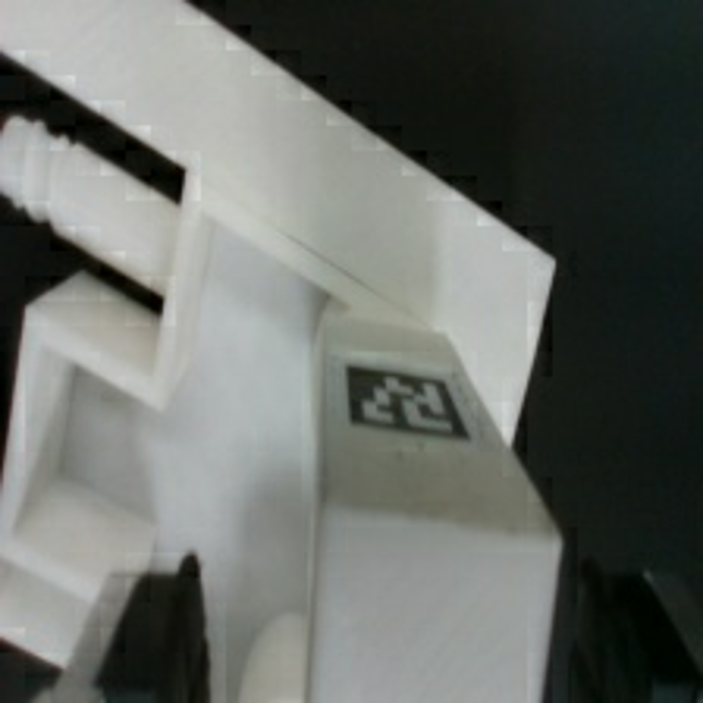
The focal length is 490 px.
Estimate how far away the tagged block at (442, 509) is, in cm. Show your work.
True size ≈ 3.2 cm
Opposite edges: (321, 505), (547, 514)
Size in the image = √((547 - 321)² + (514 - 505)²) = 226 px
Distance from the camera = focal length × true size / size in the image = 490 × 3.2 / 226 = 6.9 cm
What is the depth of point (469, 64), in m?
0.15
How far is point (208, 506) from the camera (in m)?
0.16
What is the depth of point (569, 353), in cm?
16.6
